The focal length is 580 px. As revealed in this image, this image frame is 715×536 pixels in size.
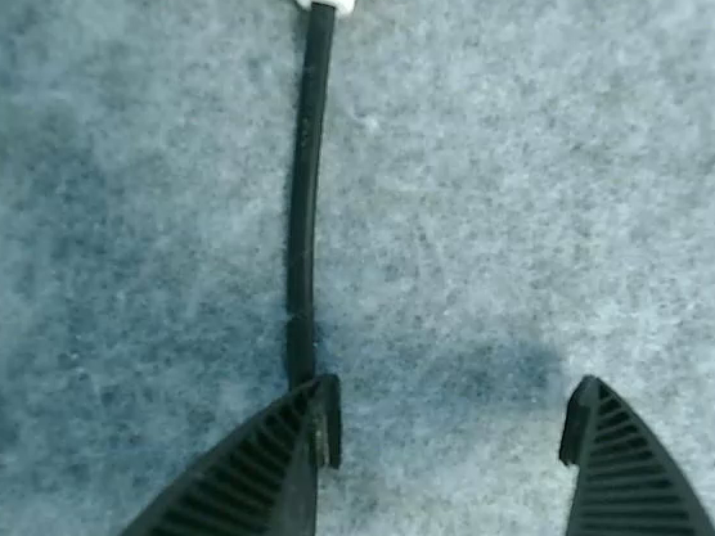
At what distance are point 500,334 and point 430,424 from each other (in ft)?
0.08

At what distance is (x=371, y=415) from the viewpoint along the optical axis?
122 millimetres

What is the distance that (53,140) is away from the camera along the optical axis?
12.2 centimetres

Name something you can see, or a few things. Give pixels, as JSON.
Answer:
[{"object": "black cable", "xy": [300, 163]}]

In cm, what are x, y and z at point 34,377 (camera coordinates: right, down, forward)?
(-6.4, 2.2, 12.0)

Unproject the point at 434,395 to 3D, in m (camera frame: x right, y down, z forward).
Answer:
(0.016, 0.027, 0.123)

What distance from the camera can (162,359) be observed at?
121 mm

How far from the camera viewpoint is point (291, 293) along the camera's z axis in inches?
4.77

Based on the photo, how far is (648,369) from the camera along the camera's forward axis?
12.5cm

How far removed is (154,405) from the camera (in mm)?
120

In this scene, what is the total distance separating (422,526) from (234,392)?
0.05 meters

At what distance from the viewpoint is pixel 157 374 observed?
12.0 centimetres

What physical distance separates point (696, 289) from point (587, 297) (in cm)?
2.5

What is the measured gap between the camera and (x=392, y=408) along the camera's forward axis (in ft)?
0.40

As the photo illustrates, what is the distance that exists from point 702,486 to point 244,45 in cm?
13.8
